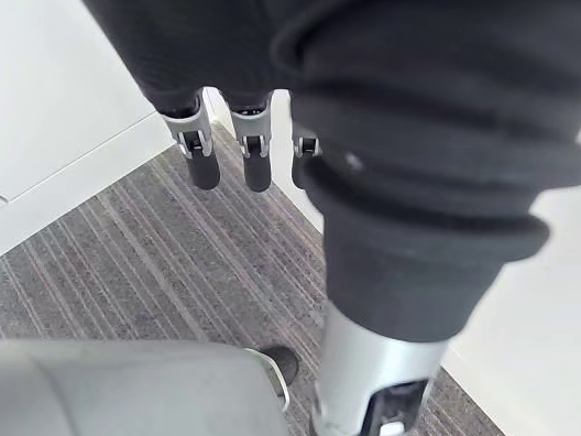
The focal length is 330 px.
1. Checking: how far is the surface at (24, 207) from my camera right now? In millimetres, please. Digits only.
561
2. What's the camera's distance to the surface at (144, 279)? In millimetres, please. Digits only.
581
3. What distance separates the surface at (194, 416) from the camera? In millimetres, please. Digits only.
115
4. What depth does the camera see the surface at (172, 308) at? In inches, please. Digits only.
22.2
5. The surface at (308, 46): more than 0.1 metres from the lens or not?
No
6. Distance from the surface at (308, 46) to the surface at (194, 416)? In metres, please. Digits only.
0.118
